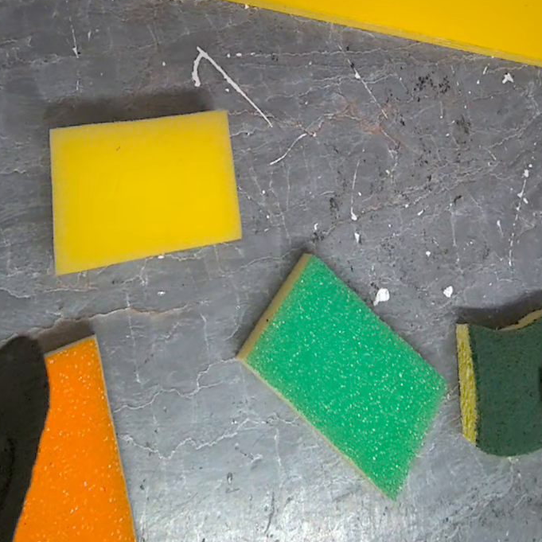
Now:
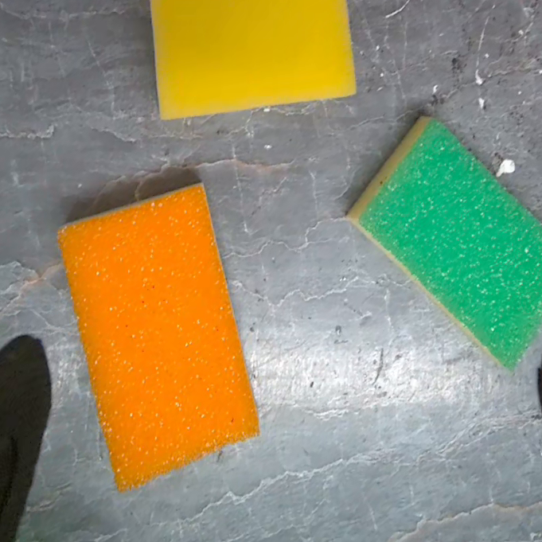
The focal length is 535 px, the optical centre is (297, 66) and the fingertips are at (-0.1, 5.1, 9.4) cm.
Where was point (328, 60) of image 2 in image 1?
[217, 208]
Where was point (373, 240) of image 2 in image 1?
[261, 379]
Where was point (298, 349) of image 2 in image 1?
[189, 504]
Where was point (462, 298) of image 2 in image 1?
[344, 429]
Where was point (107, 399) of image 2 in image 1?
out of view
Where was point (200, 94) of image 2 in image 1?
[95, 247]
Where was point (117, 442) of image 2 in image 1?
out of view
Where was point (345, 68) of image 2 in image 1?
[232, 215]
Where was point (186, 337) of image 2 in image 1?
[72, 503]
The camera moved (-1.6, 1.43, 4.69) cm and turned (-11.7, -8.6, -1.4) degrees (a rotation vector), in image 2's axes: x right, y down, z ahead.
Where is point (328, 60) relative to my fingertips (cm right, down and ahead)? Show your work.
Match in image 1: (217, 208)
Lens distortion: small, but non-square pixels can throw off triangulation
Estimated depth ≈ 27.0 cm
Right of the camera = (x - centre x) * depth / focal length = (328 - 297) * 27.0 / 535 = 1.6 cm
Down from the camera = (y - centre y) * depth / focal length = (60 - 66) * 27.0 / 535 = -0.3 cm
From the fingertips = (right, down, depth) - fingertips = (1.6, -0.3, 27.0) - (-0.1, 5.1, 9.4) = (1.7, -5.4, 17.6) cm
Between the fingers? no
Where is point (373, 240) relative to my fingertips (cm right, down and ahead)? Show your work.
Match in image 1: (261, 379)
Lens distortion: small
Without the rotation = (261, 379) rotated by (11.7, 8.6, 1.4) degrees = (336, 246)
Shift in x = 336 - 373 = -37 px
Pixels from centre = 336 - 297 = 39 px
Depth = (focal length * move right - pixels from centre * move ahead) / shift = (535 * (-1.6) - 39 * 4.69) / (-37) = (-856 - 182.91) / (-37) = -1038.91 / (-37) = 28.1 cm
Right of the camera ≈ 4.0 cm
Down from the camera ≈ 8.6 cm
From the fingertips = (right, down, depth) - fingertips = (4.0, 8.6, 28.1) - (-0.1, 5.1, 9.4) = (4.1, 3.5, 18.7) cm
Between the fingers? no
